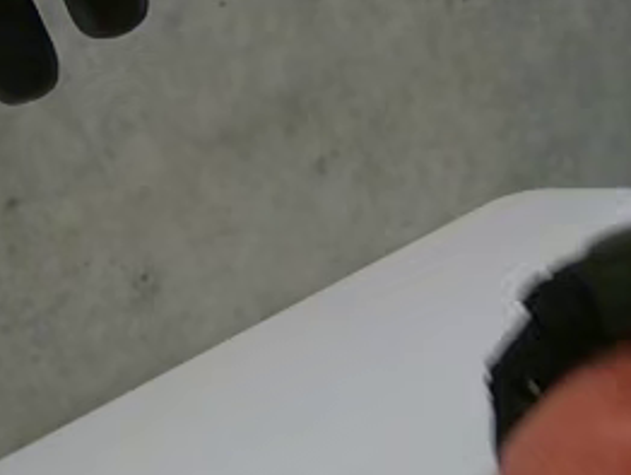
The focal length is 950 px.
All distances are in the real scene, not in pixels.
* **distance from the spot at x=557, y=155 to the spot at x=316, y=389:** 0.550 m.
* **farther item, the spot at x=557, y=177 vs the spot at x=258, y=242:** The spot at x=557, y=177.
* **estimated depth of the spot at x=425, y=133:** 0.946 m.
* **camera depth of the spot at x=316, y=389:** 0.640 m.
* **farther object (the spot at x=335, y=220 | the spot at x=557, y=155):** The spot at x=557, y=155.
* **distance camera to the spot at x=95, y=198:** 0.737 m.
